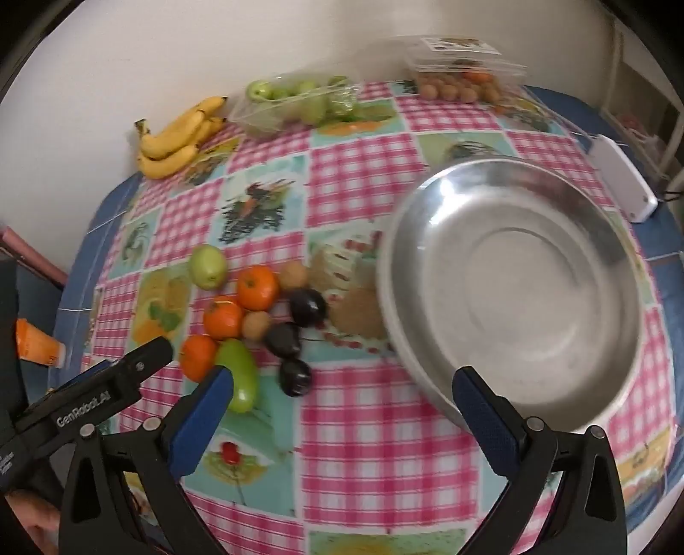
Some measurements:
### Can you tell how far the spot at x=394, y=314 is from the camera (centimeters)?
15.6

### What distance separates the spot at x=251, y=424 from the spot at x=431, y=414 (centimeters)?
13.5

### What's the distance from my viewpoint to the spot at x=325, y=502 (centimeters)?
14.3

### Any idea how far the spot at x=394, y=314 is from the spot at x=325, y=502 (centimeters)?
14.3

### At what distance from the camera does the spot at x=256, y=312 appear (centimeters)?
19.6

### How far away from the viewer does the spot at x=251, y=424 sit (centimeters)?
17.9

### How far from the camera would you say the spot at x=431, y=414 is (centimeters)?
15.5

